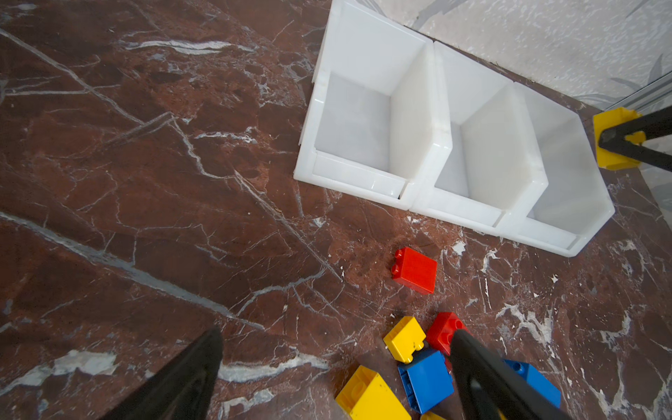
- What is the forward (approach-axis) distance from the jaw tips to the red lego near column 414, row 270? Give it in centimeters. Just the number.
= 12.1
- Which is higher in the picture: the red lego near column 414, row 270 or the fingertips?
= the red lego near column 414, row 270
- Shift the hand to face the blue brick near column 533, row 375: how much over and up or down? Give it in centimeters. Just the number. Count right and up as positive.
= (18.5, -13.9)
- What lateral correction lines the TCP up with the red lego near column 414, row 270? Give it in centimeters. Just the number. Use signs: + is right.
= 8.1
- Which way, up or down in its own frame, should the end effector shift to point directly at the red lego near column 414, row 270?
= down
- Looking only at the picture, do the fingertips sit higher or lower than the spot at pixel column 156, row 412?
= higher
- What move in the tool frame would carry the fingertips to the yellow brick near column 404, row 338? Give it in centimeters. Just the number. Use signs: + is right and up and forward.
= (6.3, -10.1, 7.5)
